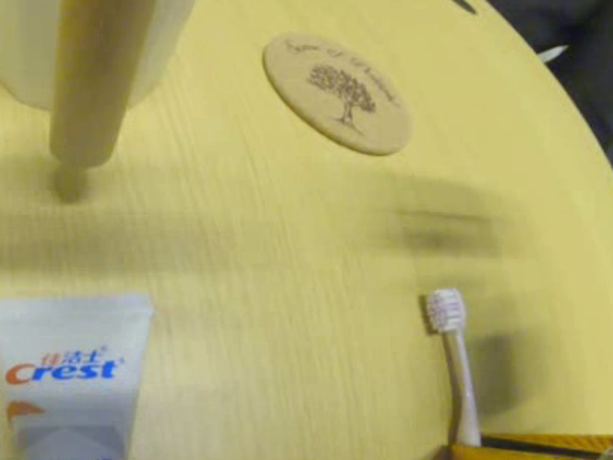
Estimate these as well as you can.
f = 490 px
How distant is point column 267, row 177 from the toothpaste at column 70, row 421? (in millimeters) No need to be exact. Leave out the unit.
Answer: 128
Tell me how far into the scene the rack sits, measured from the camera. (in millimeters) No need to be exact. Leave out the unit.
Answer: Can't see any rack
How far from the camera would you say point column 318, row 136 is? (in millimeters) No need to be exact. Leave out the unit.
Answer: 222
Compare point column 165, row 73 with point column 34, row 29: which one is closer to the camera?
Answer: point column 34, row 29
